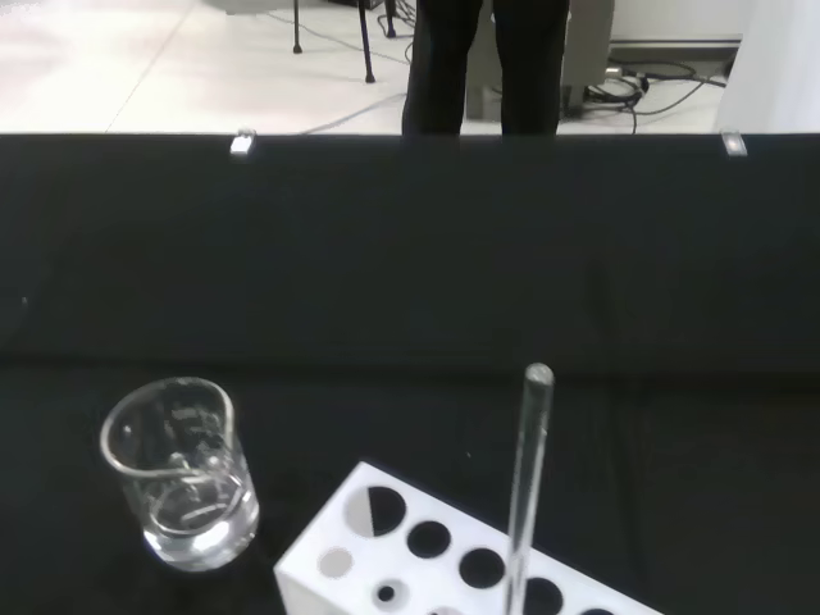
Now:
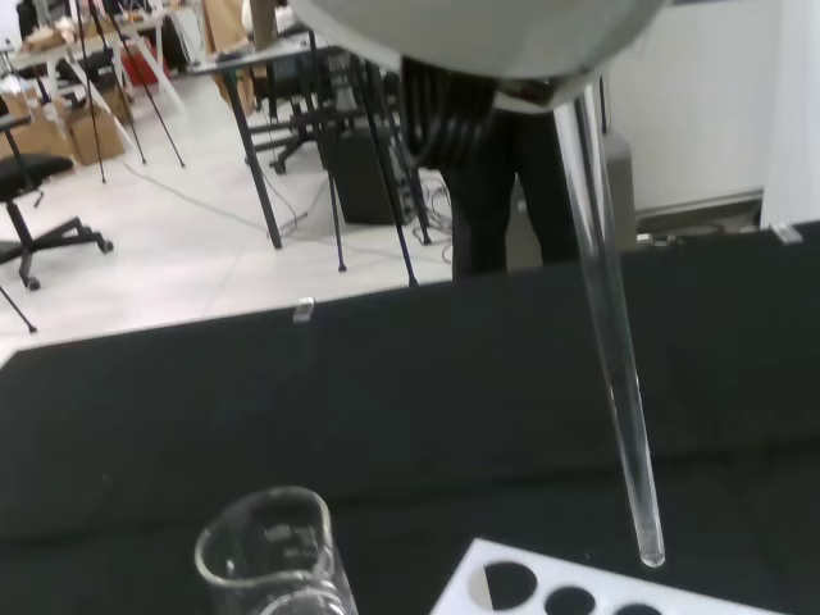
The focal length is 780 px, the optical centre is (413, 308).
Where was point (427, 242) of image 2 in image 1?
[391, 35]
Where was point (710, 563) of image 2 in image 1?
[572, 480]
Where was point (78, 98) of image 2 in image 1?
out of view
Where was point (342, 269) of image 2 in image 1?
[297, 51]
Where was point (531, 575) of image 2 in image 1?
[403, 504]
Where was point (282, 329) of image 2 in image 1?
[217, 161]
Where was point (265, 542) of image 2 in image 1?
[171, 423]
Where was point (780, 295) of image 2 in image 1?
[707, 214]
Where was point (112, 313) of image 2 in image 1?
[44, 59]
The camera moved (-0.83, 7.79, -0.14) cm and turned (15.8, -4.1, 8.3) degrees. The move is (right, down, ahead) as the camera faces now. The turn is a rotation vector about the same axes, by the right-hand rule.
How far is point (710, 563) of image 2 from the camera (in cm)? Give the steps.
Same point in image 1: (572, 480)
Lens distortion: small
Without the rotation = (572, 480) rotated by (-15.8, 4.1, -8.3) degrees = (694, 698)
Parallax in y = 698 - 563 = 135 px
Pixels from centre = 698 - 308 = 390 px
Depth = (focal length * move down - pixels from centre * move ahead) / parallax = (780 * 7.79 - 390 * (-0.14)) / 135 = (6076.2 - (-54.6)) / 135 = 6130.8 / 135 = 45.4 cm
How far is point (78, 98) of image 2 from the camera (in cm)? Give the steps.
Same point in image 1: out of view, so can't triangulate
Estimated depth ≈ 475.2 cm
